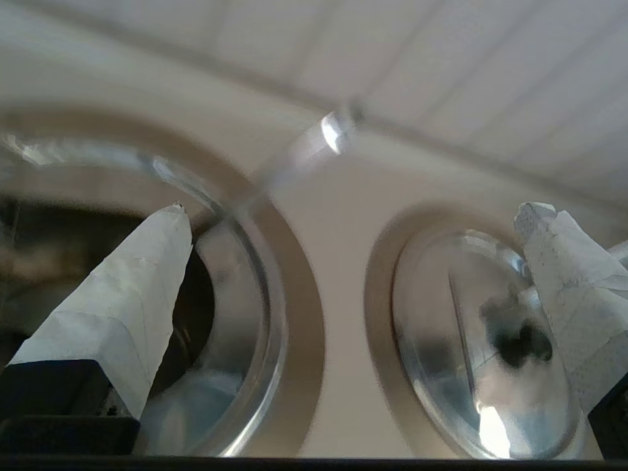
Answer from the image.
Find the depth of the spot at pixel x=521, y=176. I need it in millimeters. 542mm
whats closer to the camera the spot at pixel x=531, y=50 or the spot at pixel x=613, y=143 the spot at pixel x=531, y=50
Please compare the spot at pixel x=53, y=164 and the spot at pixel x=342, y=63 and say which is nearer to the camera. the spot at pixel x=53, y=164
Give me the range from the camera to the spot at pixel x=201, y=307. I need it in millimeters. 290mm
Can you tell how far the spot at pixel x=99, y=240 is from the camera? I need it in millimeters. 285mm
